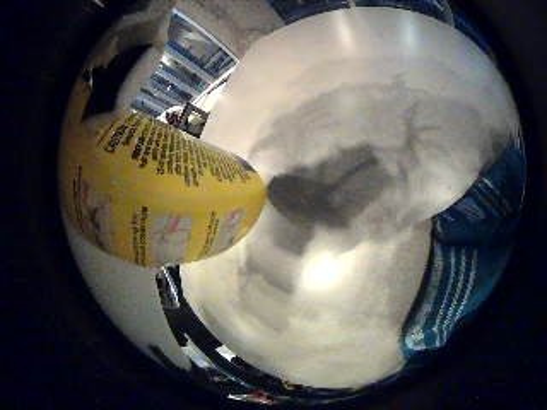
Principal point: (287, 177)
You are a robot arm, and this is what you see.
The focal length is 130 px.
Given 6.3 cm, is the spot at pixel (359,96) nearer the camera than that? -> No.
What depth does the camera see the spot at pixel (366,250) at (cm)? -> 7.6 cm.
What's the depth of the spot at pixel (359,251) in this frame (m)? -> 0.077 m.
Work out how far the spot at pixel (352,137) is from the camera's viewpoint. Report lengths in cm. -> 10.4 cm.
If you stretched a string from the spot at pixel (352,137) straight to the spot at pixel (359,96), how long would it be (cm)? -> 5.0 cm.
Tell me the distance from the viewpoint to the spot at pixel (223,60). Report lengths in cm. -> 192.3 cm.
